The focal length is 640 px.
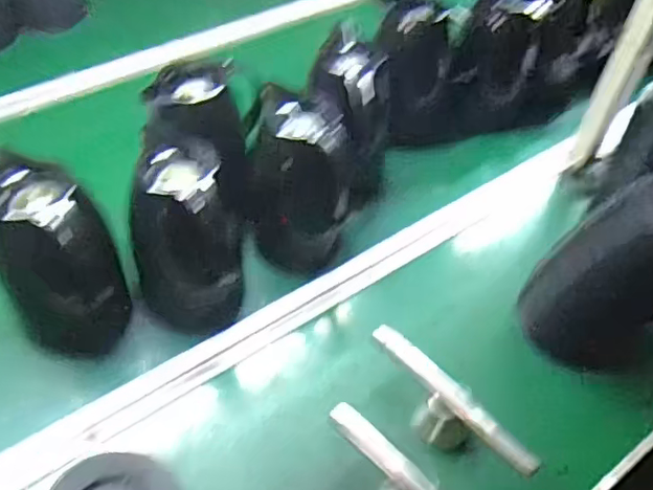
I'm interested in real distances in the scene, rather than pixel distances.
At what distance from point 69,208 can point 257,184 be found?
0.734 ft

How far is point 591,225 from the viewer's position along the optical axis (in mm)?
653

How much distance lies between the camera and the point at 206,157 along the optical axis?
64.8 cm

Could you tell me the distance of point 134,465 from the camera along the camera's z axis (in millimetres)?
562

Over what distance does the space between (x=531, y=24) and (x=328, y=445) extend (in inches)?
24.90

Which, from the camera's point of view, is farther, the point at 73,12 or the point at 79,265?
the point at 73,12

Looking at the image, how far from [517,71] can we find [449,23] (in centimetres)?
14.3

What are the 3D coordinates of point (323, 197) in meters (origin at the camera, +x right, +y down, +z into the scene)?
(-0.003, -0.057, 0.764)

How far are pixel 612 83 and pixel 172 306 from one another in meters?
0.636

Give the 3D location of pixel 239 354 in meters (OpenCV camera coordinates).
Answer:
(-0.100, 0.125, 0.730)

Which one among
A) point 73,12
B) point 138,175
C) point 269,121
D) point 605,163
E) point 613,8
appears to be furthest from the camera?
point 73,12

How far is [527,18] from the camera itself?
0.884 metres

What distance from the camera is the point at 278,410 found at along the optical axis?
26.61 inches

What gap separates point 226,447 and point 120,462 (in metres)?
0.114

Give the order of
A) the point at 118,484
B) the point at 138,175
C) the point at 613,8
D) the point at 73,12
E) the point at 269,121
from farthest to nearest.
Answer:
the point at 73,12, the point at 613,8, the point at 269,121, the point at 138,175, the point at 118,484

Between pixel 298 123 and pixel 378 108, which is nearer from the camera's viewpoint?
pixel 298 123

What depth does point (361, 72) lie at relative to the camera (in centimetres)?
75.4

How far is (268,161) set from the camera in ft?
2.407

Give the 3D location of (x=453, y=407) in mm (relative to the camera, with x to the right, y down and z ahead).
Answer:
(124, 159, 624)

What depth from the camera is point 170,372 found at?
0.678m

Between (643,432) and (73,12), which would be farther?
(73,12)

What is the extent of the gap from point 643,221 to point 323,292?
1.176 ft

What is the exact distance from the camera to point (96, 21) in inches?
43.71
